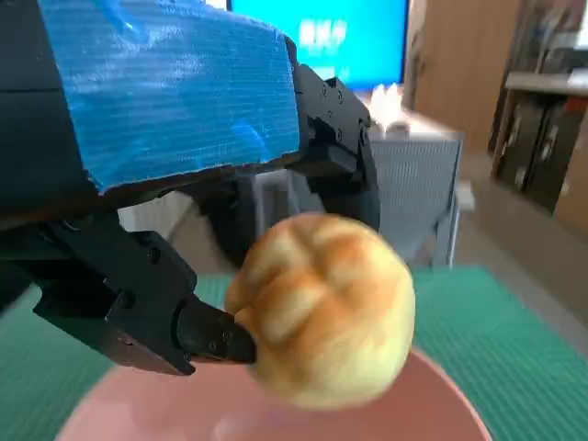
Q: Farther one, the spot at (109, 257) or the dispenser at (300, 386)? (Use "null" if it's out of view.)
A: null
Q: Which of these is closer to the viewer: the spot at (521, 162) or the spot at (568, 286)?
A: spot at (568, 286)
Q: Which object has the greater depth, the spot at (515, 64) or the pink bowl at (441, 404)? (Use "null" if it's out of view.)
A: spot at (515, 64)
